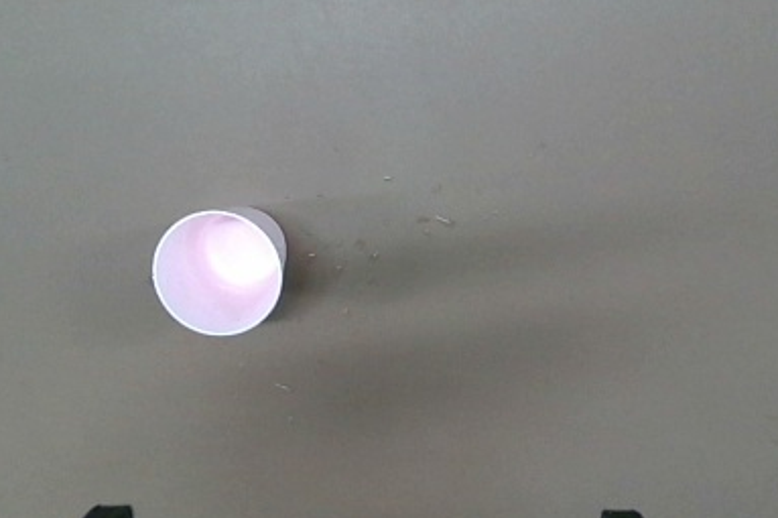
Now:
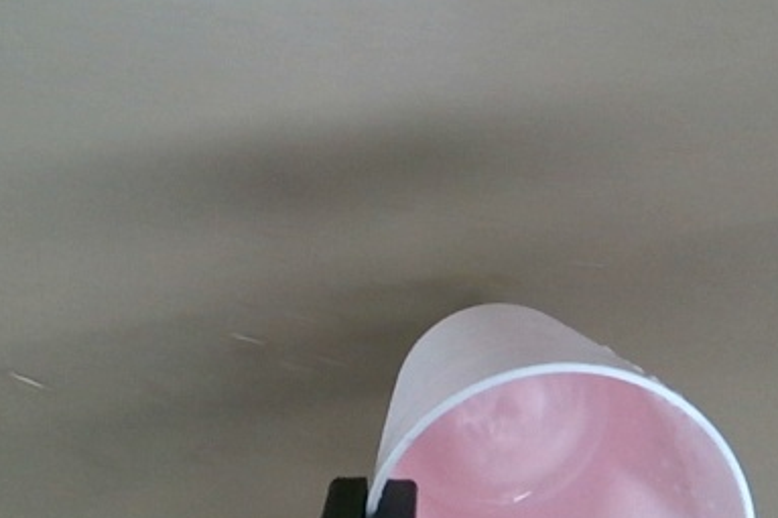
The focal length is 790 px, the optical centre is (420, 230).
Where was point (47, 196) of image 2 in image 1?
[198, 170]
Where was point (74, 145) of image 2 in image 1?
[212, 143]
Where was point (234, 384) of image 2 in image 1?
[290, 274]
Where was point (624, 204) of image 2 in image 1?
[500, 174]
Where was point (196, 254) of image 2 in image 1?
[272, 201]
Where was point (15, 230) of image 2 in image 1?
[181, 188]
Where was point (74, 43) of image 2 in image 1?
[215, 93]
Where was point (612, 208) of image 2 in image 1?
[494, 177]
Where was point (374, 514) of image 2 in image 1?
on the gripper
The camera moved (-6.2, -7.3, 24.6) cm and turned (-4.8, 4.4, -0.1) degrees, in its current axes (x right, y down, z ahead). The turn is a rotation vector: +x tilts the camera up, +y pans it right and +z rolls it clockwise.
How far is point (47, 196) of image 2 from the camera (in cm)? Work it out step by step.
Same point in image 1: (198, 170)
Lens distortion: small
Corrected for the turn = (198, 170) rotated by (4.8, -4.4, 0.1) degrees = (128, 100)
Parallax in y = 100 - 196 = -96 px
Pixels from centre = 100 - 230 = -130 px
Depth = (focal length × move down - pixels from centre × move ahead) / parallax = (790 × (-7.3) - (-130) × 24.6) / (-96) = (-5767 - (-3198)) / (-96) = -2569 / (-96) = 26.8 cm
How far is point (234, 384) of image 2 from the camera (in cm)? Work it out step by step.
Same point in image 1: (290, 274)
Lens distortion: small
Corrected for the turn = (290, 274) rotated by (4.8, -4.4, 0.1) degrees = (227, 208)
Parallax in y = 208 - 384 = -176 px
Pixels from centre = 208 - 230 = -22 px
Depth = (focal length × move down - pixels from centre × move ahead) / parallax = (790 × (-7.3) - (-22) × 24.6) / (-176) = (-5767 - (-541.2)) / (-176) = -5225.8 / (-176) = 29.7 cm
